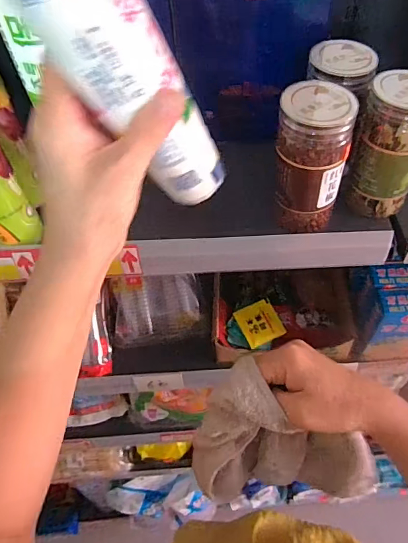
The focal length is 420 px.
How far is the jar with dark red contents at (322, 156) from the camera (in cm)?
35.4
